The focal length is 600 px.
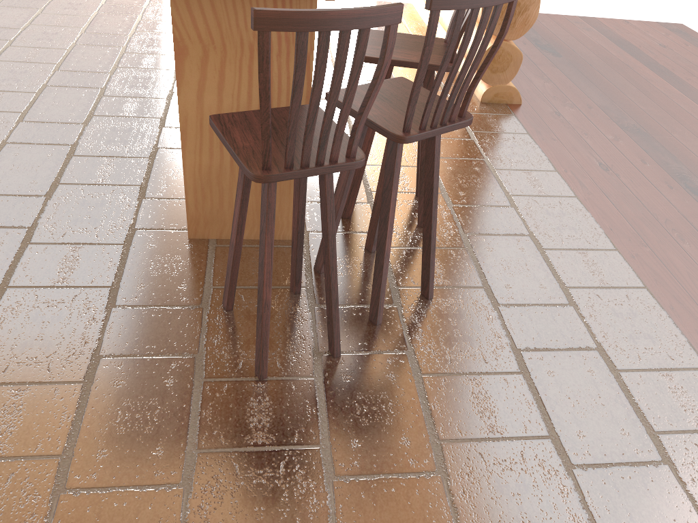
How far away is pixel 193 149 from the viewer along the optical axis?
101 inches

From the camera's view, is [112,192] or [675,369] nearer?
[675,369]

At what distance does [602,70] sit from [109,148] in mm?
4293

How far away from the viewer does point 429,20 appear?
5.68 ft

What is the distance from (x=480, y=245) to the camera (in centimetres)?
305

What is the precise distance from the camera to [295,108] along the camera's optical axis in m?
1.61

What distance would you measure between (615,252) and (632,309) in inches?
17.9

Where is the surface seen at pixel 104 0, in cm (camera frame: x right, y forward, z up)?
(-226, 559, 242)

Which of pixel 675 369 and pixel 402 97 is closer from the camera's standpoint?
pixel 402 97

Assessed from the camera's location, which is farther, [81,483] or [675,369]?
[675,369]

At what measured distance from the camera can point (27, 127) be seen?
3554 mm

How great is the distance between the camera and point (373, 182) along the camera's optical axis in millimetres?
3448

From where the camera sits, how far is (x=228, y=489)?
187 centimetres

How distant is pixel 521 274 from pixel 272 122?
4.93 feet

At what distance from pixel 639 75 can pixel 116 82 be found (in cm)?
441

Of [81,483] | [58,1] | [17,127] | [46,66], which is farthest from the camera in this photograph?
[58,1]

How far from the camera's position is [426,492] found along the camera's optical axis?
193 cm

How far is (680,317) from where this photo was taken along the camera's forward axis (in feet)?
9.05

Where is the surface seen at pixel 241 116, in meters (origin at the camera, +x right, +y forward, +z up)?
(-0.36, 2.00, 0.48)

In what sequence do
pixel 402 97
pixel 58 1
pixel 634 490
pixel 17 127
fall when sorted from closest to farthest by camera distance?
pixel 634 490 < pixel 402 97 < pixel 17 127 < pixel 58 1

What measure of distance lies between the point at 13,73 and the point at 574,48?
4.87 m

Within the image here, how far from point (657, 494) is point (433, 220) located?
1.24 m

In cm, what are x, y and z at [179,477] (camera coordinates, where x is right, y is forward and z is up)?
(-53, 189, -67)
